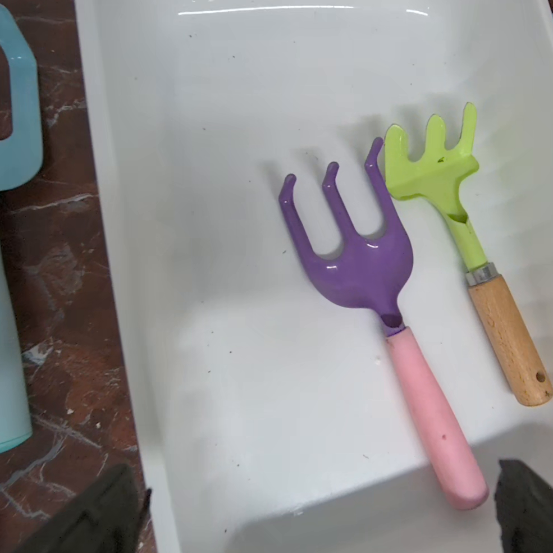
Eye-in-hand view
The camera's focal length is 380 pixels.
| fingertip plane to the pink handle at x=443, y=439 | 3 inches |
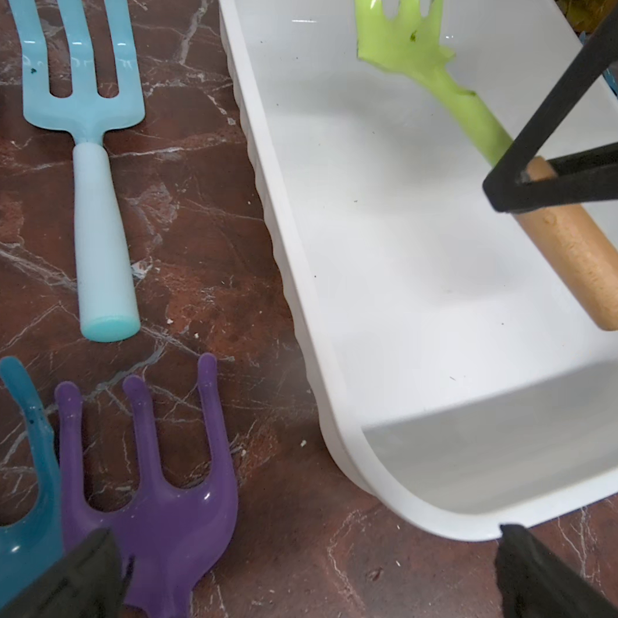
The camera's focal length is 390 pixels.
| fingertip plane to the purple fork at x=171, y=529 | 2 inches |
